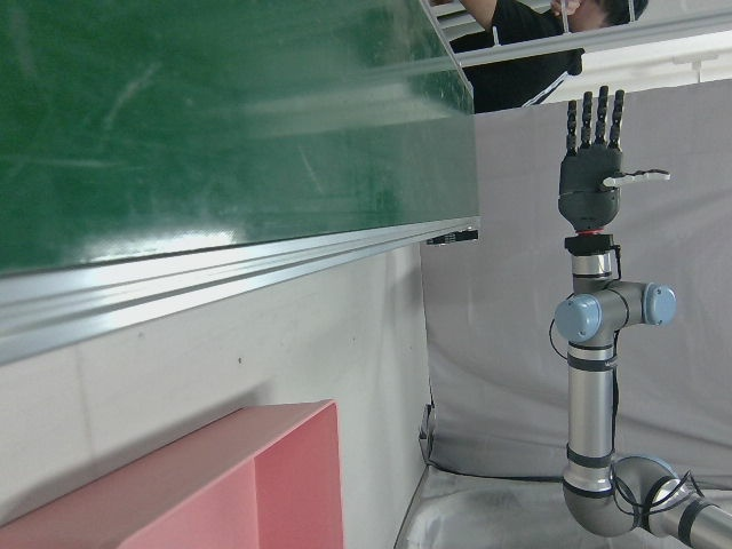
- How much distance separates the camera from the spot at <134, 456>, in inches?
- Estimated at 16.5 in.
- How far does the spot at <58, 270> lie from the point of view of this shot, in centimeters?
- Estimated at 12.6 cm.
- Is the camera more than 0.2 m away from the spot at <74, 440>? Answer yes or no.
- Yes
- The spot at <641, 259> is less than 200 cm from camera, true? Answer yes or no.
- Yes
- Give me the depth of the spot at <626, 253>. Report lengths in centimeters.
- 133.5 cm, roughly.
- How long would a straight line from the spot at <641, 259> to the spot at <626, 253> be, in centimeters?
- That's roughly 3.7 cm.
